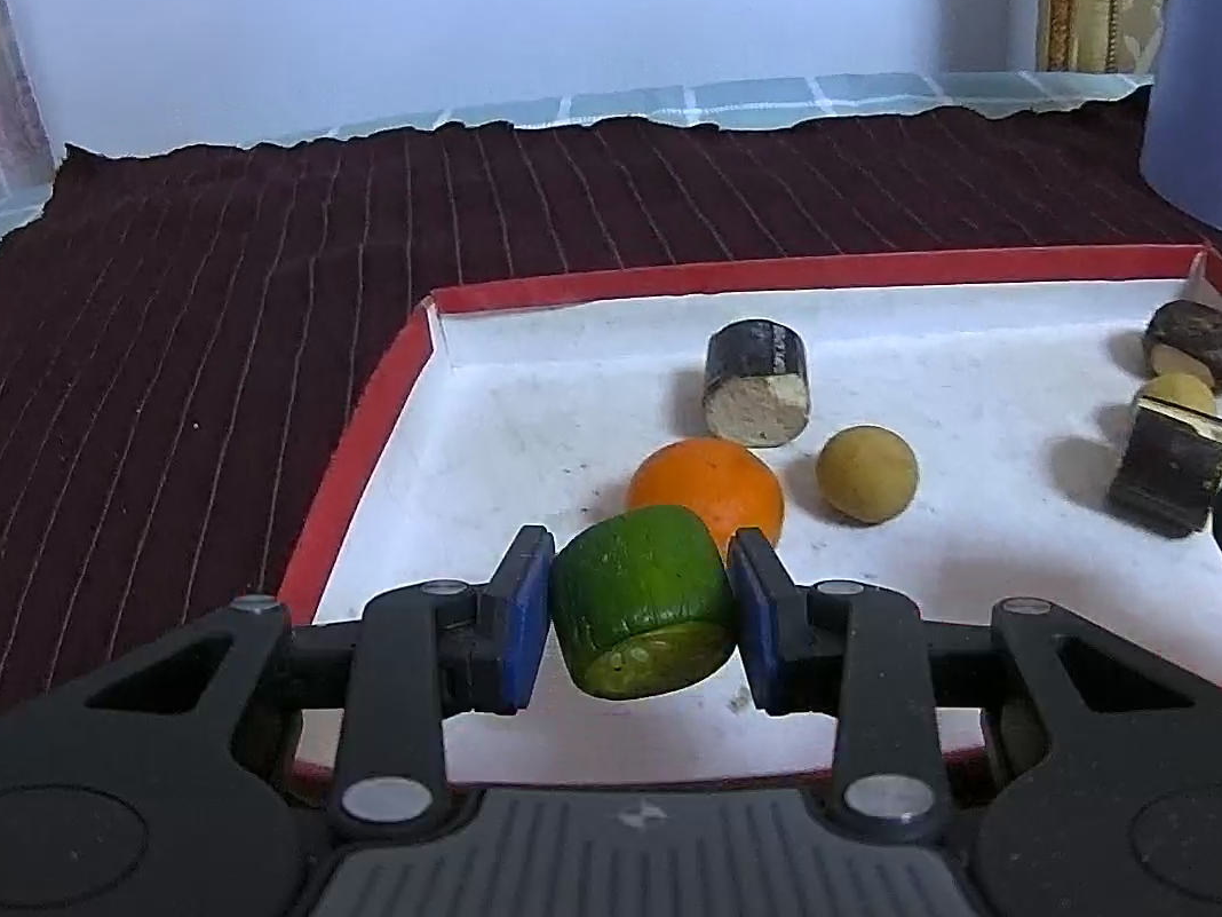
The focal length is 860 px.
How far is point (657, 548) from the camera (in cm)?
13.4
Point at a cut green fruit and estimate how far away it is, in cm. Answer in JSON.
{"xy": [645, 597], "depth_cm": 12.6}
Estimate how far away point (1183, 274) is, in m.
0.303
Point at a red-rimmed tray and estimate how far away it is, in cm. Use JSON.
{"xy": [374, 426], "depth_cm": 26.1}
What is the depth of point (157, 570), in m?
0.248
